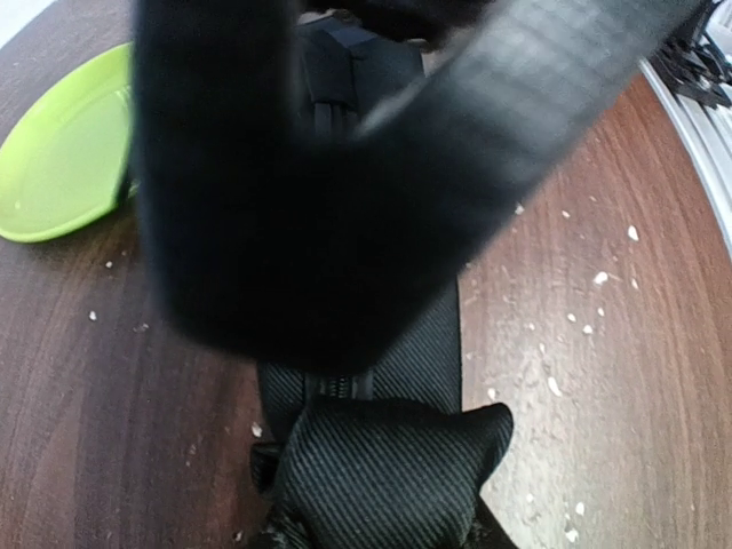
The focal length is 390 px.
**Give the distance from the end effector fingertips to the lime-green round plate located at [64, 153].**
21.8cm

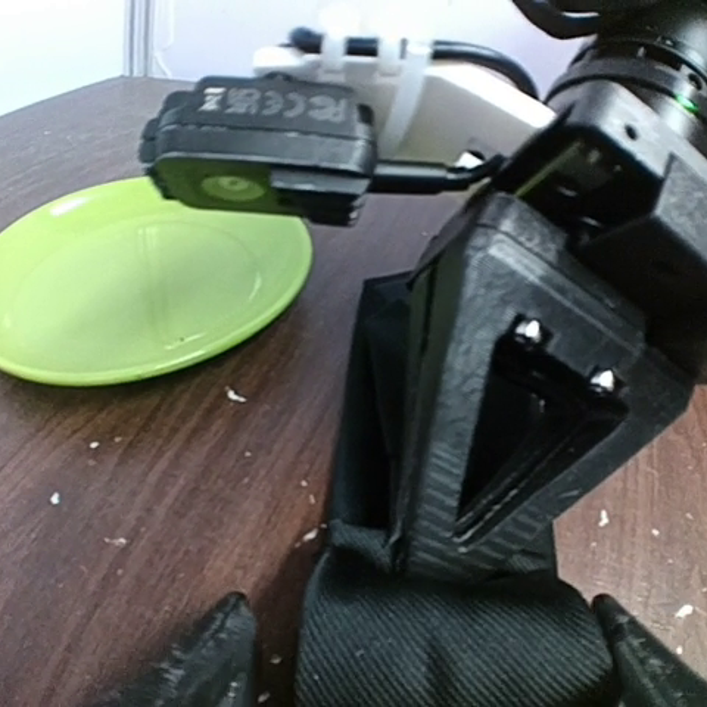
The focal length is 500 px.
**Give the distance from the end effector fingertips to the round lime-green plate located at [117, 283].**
17.7cm

